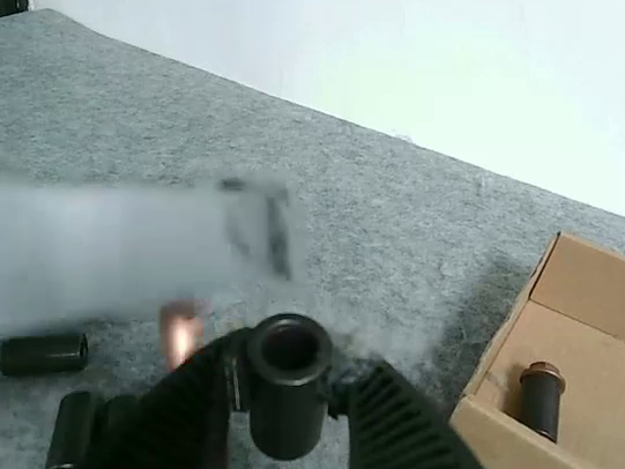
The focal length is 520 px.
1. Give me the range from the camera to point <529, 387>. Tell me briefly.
Depth: 25 cm.
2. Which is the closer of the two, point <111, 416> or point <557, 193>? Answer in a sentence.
That's point <111, 416>.
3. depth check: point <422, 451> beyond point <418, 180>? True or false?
false
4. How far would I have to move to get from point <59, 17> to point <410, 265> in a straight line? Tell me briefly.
Approximately 59 cm.
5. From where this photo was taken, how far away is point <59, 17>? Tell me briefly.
68 cm from the camera.
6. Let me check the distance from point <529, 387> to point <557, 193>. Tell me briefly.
About 25 cm.
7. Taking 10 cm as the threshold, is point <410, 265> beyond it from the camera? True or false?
true
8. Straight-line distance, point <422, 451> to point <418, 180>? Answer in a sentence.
I'd say 36 cm.
